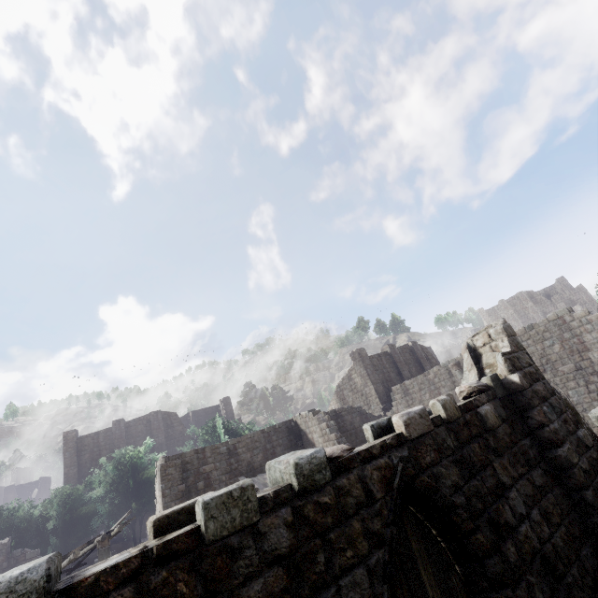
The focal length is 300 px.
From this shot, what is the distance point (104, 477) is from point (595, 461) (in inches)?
1307

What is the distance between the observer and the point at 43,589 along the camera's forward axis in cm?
210

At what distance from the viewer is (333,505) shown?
337cm

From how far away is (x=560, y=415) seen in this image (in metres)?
6.20

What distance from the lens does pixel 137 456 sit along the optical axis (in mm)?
29781

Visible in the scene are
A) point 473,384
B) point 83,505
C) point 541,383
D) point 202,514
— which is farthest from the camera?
point 83,505

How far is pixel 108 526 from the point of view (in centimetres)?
2775

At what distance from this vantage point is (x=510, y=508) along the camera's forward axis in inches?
184

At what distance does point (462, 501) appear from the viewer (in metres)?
4.29

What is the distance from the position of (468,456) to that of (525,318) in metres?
83.2

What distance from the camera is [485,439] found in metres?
5.20

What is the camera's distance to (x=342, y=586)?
3.04m

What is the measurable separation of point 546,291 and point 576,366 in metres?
77.6

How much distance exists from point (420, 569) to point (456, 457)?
157cm

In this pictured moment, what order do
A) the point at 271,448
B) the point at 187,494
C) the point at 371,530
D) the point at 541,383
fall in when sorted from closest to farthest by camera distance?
the point at 371,530
the point at 541,383
the point at 187,494
the point at 271,448

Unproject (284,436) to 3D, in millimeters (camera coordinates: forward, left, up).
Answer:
(23656, 1146, -10904)

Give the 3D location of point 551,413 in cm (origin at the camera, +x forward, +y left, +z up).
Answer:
(609, -515, -233)

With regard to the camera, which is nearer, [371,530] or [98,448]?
[371,530]

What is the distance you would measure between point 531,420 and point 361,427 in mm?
23283

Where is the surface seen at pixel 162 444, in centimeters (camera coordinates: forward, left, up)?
(3803, 1741, -1848)

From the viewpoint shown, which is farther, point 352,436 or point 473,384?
point 352,436

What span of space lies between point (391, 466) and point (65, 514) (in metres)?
34.4

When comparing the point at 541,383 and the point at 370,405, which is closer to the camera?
the point at 541,383
